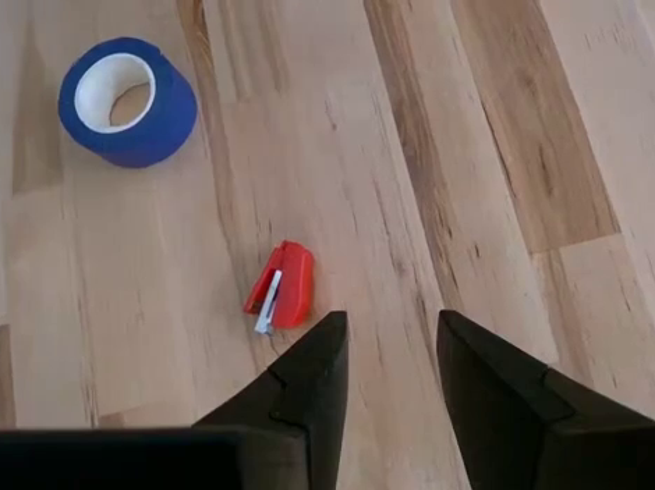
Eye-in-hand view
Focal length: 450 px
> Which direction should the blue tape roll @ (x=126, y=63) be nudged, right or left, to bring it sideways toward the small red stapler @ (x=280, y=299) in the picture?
right
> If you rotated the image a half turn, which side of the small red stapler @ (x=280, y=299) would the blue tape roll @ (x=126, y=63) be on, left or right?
right
